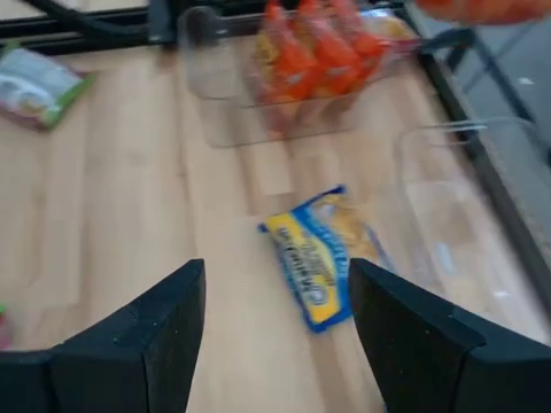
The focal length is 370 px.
Does the camera see the spot at pixel (0,43) from a shorter distance than the spot at pixel (193,235)? True or false?
false
Does the spot at pixel (196,314) fall at a range of less than 5cm from the camera? True or false?
false
Find which of the spot at pixel (82,304) and the spot at pixel (54,46) lies farther from the camera.
spot at pixel (54,46)
What's the camera's distance to the spot at pixel (301,52), in centimeters? A rough figure will do. Digits only.
46
What depth would a depth sensor at the camera report for the spot at pixel (23,145), in centimeters? A rough figure will do. Digits only.
50
